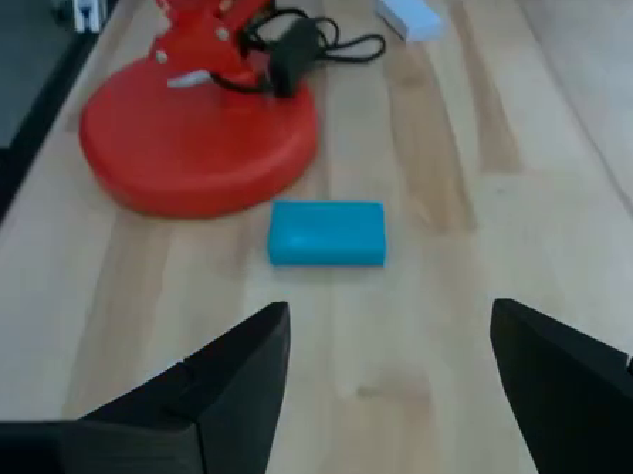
Query: From this view, does the teal block @ x=327, y=233 appear narrower than 22 millimeters? Return a boolean.
Result: false
Query: In this photo, would you say the teal block @ x=327, y=233 is down or up from the pale block @ x=406, y=17?
Result: down
Query: Camera-relative depth: does the pale block @ x=406, y=17 move closer or farther to get to the teal block @ x=327, y=233?
Result: closer
